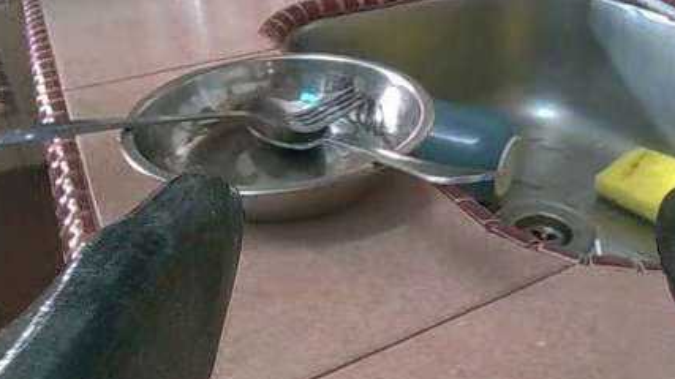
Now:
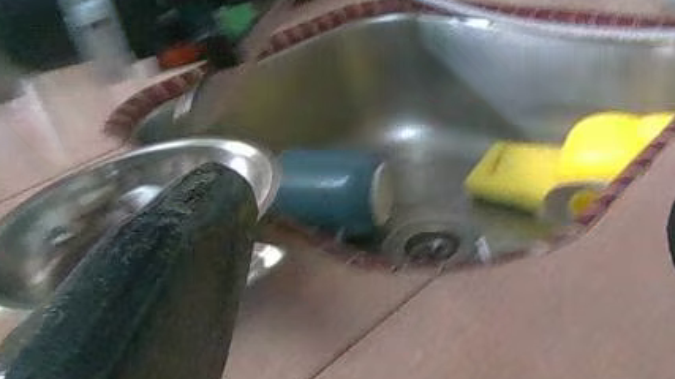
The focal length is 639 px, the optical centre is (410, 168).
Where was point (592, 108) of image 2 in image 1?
out of view
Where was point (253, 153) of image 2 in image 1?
[407, 87]
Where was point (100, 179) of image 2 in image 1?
[256, 73]
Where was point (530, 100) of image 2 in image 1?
out of view
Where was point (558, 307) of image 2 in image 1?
out of view
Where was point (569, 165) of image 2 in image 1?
out of view
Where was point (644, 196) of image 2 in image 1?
out of view
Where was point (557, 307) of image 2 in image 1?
out of view
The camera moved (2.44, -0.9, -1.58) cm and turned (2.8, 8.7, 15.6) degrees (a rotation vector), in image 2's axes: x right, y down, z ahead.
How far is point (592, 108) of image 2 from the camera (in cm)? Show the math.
In image 1: out of view, so can't triangulate
Depth ≈ 52.8 cm
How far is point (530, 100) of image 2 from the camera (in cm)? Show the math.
In image 1: out of view, so can't triangulate
Depth ≈ 57.2 cm
